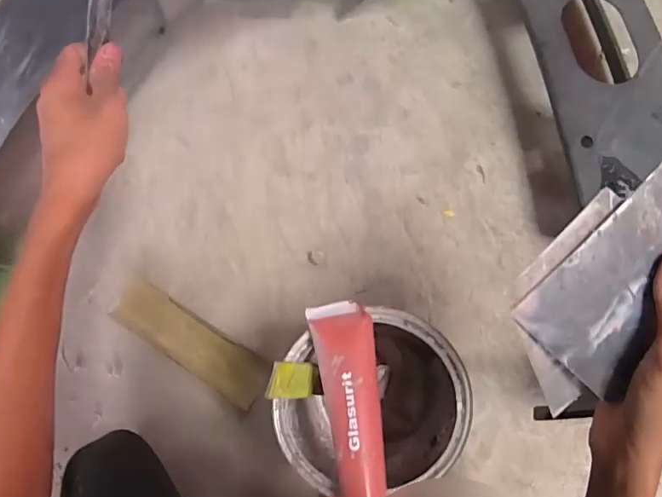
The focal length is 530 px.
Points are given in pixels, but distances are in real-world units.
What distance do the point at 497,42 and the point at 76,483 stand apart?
2.537 ft

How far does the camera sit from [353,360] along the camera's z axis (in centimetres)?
40.1

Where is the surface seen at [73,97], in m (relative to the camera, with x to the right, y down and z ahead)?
(-0.172, -0.112, 0.324)

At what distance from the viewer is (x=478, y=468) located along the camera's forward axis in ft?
1.84

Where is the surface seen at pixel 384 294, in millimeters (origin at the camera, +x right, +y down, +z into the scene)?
(64, 53, 622)

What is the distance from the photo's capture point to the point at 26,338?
298 mm

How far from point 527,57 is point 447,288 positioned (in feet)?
1.13

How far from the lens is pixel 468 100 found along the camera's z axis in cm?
66.1

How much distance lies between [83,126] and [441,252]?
43.2cm

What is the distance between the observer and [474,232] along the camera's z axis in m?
0.63

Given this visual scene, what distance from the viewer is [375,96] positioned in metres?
0.68

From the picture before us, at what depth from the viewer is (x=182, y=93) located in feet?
2.38

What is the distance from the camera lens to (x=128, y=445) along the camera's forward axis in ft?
1.78

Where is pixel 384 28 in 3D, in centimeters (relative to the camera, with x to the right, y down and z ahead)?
(8.2, -31.1, 69.7)

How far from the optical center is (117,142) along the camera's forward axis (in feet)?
1.11
